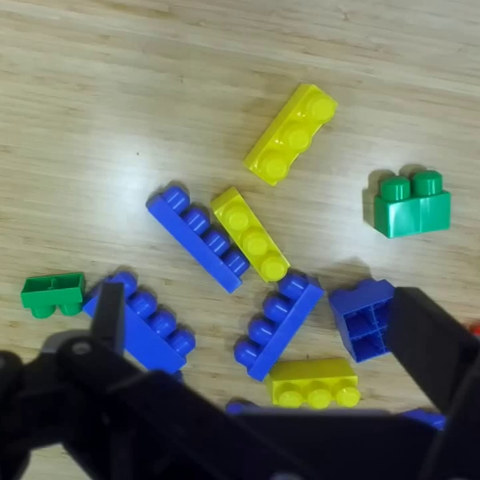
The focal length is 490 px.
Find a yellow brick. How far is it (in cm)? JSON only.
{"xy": [308, 111], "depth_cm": 44.2}
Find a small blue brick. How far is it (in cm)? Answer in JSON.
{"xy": [157, 342], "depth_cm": 54.5}
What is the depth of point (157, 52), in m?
0.465
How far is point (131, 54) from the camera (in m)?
0.466
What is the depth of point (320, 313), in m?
0.565
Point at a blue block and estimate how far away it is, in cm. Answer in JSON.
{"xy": [184, 221], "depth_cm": 50.2}
